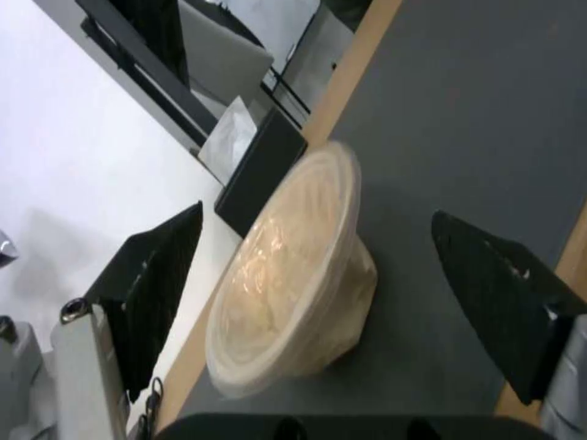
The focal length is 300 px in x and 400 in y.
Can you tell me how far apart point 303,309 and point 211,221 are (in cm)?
59.8

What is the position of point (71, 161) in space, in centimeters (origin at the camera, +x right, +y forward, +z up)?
(-47.0, 62.4, 9.9)

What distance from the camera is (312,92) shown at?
8.979 ft

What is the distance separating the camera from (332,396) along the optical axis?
206 mm

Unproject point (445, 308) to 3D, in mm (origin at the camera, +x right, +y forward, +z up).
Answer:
(85, 165, -36)

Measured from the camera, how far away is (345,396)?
0.196 metres

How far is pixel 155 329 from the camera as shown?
3.66 inches

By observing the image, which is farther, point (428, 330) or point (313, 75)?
point (313, 75)

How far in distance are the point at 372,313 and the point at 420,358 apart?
5.1cm

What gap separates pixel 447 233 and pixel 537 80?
0.449ft

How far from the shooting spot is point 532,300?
0.247 ft

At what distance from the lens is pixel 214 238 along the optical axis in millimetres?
701

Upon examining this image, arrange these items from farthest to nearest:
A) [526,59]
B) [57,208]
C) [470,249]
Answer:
[57,208] → [526,59] → [470,249]

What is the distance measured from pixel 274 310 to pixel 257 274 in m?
0.047

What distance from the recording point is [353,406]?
0.186 metres

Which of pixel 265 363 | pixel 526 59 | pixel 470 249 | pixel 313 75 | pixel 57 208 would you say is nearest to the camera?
pixel 470 249

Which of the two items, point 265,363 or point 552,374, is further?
point 265,363

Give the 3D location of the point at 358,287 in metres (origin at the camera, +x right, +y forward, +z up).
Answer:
(0.043, 0.195, -0.032)

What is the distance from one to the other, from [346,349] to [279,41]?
2.650m

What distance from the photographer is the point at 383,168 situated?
0.963 ft

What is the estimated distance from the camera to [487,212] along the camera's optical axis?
170mm

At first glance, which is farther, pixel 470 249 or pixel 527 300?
pixel 470 249

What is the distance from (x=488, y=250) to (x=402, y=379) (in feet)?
0.313
